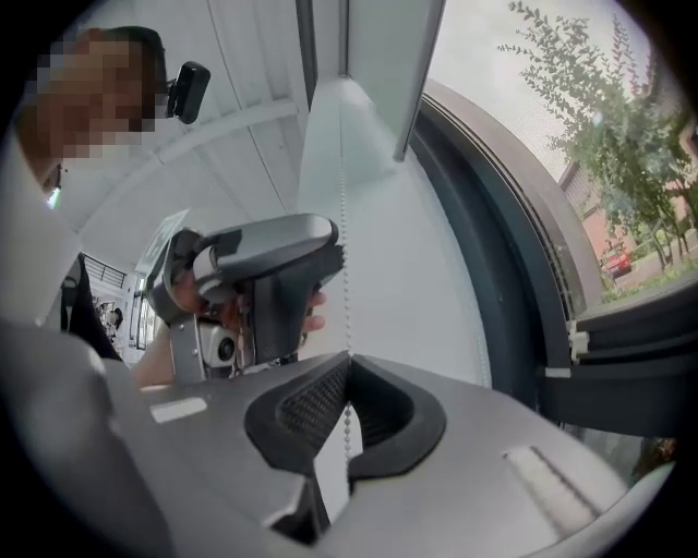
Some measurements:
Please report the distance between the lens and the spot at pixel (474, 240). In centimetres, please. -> 18.7 cm.
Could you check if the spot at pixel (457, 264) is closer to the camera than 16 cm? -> No.
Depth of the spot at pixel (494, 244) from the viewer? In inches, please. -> 6.8 in.
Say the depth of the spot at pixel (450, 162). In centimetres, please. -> 22.3 cm.
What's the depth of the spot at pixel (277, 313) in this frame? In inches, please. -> 5.0 in.
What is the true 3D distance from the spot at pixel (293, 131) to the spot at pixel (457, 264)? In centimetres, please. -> 182.7 cm.
